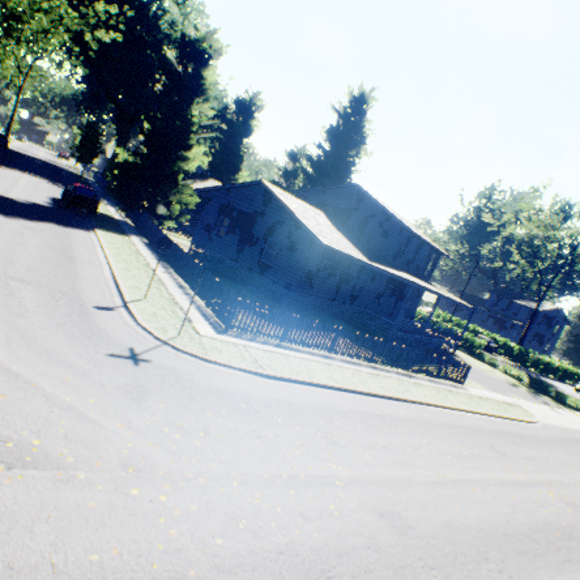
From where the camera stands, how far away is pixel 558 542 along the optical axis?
946 cm

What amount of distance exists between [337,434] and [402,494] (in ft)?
7.08

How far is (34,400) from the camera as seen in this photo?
23.0 feet

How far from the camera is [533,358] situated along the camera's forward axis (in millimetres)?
52011

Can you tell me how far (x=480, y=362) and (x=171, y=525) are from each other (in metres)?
38.5

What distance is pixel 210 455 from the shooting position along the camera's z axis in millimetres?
7458

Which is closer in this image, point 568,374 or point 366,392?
point 366,392

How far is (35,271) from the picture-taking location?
13.4 meters

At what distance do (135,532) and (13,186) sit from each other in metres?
30.3

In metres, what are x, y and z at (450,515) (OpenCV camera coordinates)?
(3.38, 4.73, 8.73)

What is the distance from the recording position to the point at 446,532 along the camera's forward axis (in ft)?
26.4

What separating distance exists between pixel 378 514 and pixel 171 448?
13.0 ft

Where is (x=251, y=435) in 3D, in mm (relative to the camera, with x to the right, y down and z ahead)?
(-780, 2997, 8678)

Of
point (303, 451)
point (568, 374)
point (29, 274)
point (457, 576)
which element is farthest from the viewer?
point (568, 374)

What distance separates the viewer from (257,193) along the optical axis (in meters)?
27.7

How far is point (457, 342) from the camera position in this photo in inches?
1460

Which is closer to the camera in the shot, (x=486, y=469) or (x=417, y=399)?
(x=486, y=469)

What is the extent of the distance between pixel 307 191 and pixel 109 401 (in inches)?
1277

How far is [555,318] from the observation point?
74.4 metres

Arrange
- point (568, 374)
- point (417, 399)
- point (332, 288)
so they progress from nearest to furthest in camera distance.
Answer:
point (417, 399) < point (332, 288) < point (568, 374)

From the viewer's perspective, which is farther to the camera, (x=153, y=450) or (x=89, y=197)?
(x=89, y=197)

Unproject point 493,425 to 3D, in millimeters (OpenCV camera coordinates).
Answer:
(8710, 5771, 17658)

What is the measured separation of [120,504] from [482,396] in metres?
21.2
